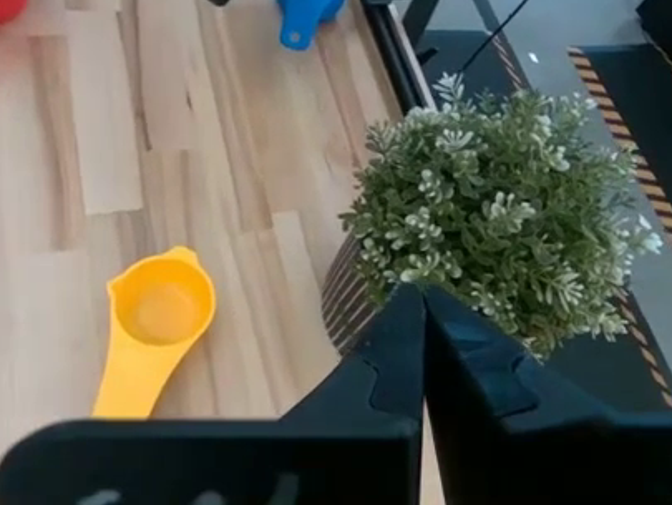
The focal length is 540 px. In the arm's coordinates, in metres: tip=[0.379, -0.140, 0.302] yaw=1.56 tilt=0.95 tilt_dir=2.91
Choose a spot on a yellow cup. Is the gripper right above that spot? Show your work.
Yellow cup: at (163, 294)
Where the gripper would land: (252, 469)
Gap right in the image ≈ -0.077 m
Gap up in the image ≈ 0.108 m
Image right, in the arm's axes = (cos(yaw), sin(yaw)) = (cos(1.56), sin(1.56)) = (0.011, 1.000)
Image up, in the arm's axes = (-sin(yaw), cos(yaw)) = (-1.000, 0.011)
Move = gap right · image right + gap up · image up = -0.077 · (0.011, 1.000) + 0.108 · (-1.000, 0.011) = (-0.109, -0.076) m
Target = tip + move = (0.379, -0.140) + (-0.109, -0.076) = (0.270, -0.216) m
Length of the move = √((-0.109)² + (-0.076)²) = 0.133 m
Lined up (within 0.02 m)? 0.133 ≥ 0.02, so no
